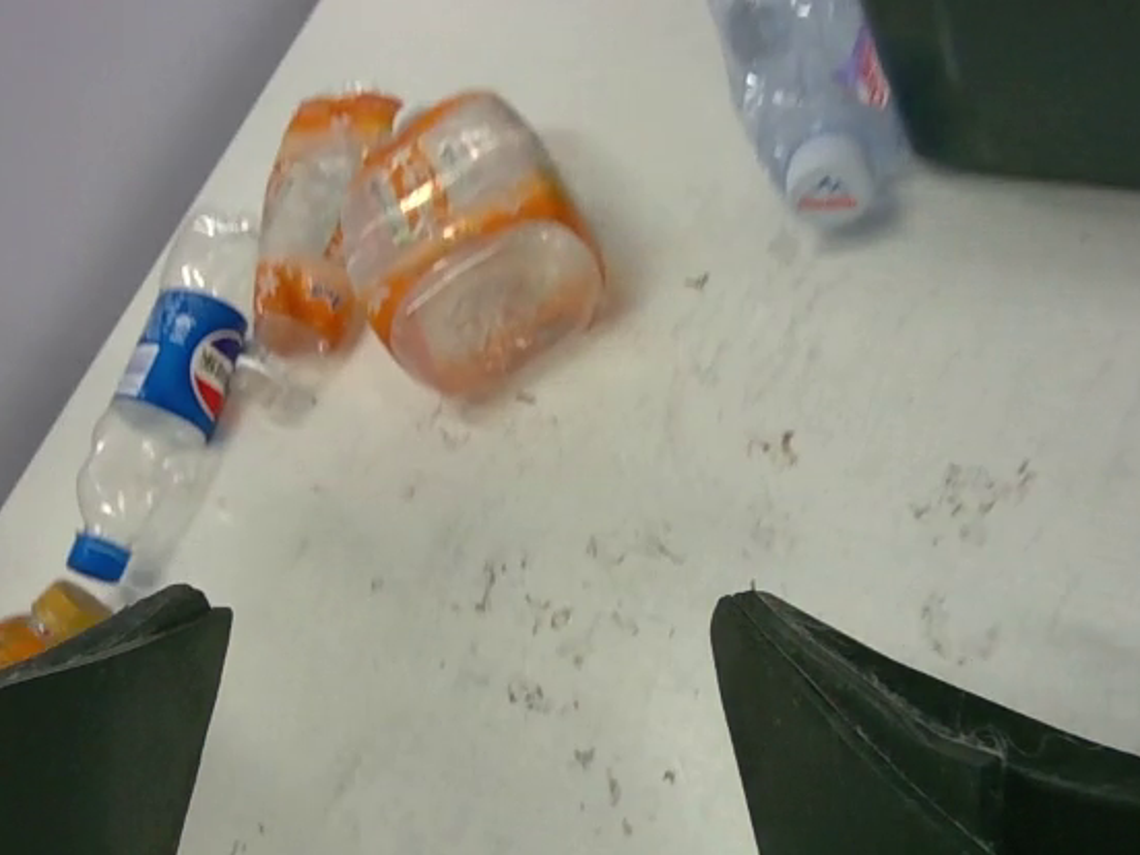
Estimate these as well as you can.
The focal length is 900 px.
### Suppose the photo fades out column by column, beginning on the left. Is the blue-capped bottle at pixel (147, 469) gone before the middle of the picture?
Yes.

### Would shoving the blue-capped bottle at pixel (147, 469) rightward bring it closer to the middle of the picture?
Yes.

